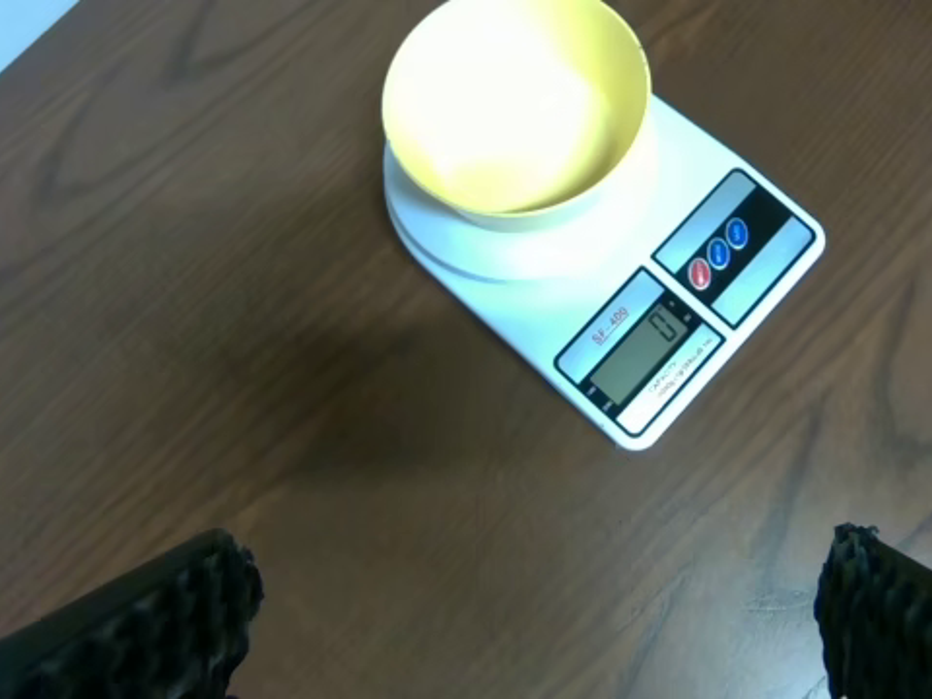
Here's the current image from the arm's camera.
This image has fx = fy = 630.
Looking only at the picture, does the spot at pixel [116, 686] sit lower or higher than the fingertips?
The spot at pixel [116, 686] is lower in the picture.
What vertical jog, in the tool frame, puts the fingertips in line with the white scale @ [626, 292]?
The up/down move of the end effector in its own frame that lines it up with the white scale @ [626, 292] is 41 mm down.
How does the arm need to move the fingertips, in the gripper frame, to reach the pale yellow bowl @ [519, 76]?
To get to the pale yellow bowl @ [519, 76]: 12 mm left, 56 mm up and 277 mm forward.
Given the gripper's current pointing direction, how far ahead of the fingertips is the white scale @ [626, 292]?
225 mm forward.
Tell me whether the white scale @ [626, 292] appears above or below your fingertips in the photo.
In the photo, the white scale @ [626, 292] is above the fingertips.
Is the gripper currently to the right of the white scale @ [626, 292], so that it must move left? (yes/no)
No.
